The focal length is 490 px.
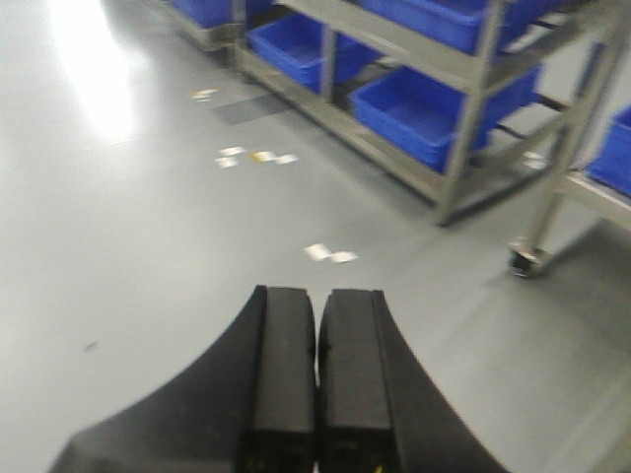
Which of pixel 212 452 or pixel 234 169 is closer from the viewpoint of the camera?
pixel 212 452

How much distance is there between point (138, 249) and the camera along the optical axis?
4.772 feet

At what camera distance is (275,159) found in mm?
1851

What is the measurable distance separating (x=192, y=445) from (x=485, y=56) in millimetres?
1391

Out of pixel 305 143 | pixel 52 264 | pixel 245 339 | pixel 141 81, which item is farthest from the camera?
pixel 141 81

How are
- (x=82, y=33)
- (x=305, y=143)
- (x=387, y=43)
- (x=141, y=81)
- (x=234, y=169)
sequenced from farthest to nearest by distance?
(x=82, y=33) → (x=141, y=81) → (x=305, y=143) → (x=234, y=169) → (x=387, y=43)

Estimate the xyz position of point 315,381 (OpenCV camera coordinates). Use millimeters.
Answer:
(2, 32, 94)

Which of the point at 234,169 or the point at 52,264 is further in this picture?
the point at 234,169

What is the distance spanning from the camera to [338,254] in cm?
150.0

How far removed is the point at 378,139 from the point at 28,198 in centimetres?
120.9

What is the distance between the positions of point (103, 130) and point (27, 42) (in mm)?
960

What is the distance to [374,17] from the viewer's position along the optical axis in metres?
1.563

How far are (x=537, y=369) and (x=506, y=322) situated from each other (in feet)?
0.477

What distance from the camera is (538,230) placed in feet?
4.708

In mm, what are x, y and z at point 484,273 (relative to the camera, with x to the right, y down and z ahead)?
(551, 178, 1482)

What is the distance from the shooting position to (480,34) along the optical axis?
1323 millimetres

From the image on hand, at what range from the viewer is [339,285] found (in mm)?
1408

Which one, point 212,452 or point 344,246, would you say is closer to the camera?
point 212,452

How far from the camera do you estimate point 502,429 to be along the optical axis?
112.3 centimetres

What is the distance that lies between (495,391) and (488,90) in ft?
2.596

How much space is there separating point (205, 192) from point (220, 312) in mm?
509

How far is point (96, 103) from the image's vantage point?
6.722 ft

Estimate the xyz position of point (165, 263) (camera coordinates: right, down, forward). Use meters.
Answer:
(-0.399, 0.143, 1.421)
